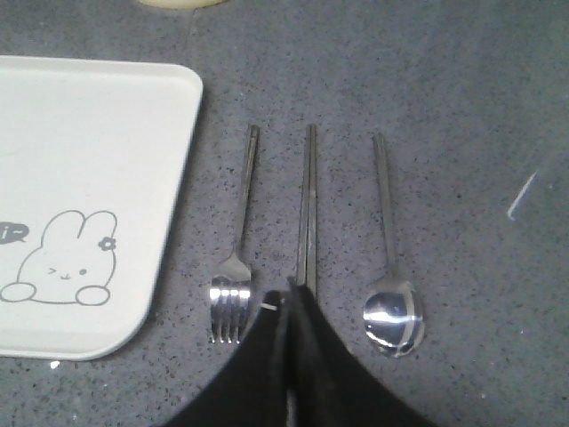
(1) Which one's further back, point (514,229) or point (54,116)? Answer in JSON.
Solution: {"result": "point (54,116)"}
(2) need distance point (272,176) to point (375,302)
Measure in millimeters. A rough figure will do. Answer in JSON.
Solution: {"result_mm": 123}
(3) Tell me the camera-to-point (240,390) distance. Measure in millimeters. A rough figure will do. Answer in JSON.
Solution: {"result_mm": 70}
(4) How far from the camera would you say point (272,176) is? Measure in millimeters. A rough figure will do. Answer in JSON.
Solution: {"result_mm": 339}
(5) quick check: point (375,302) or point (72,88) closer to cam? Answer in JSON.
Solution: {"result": "point (375,302)"}
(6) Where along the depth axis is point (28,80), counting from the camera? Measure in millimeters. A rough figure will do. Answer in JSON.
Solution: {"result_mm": 399}
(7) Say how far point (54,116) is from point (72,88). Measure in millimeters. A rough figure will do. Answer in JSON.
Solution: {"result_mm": 36}
